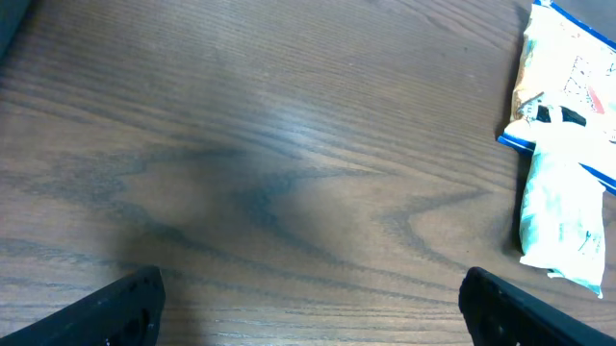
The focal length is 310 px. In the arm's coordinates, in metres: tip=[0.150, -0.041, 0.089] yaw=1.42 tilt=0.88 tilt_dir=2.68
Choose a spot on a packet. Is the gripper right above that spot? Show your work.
Packet: pixel (561, 126)
Where the gripper would land: (247, 288)
Error right in the image ~ 0.276 m
Error up in the image ~ 0.145 m
Image right, in the arm's axes = (cos(yaw), sin(yaw)) = (cos(1.42), sin(1.42)) = (0.150, 0.989)
Image up, in the arm's axes = (-sin(yaw), cos(yaw)) = (-0.989, 0.150)
Move = error right * image right + error up * image up = 0.276 * (0.150, 0.989) + 0.145 * (-0.989, 0.150) = (-0.102, 0.295) m
Goal = tip + move = (0.150, -0.041) + (-0.102, 0.295) = (0.048, 0.254) m
Length of the move = sqrt((-0.102)**2 + 0.295**2) = 0.312 m
Lined up (within 0.02 m)? 0.312 >= 0.02, so no
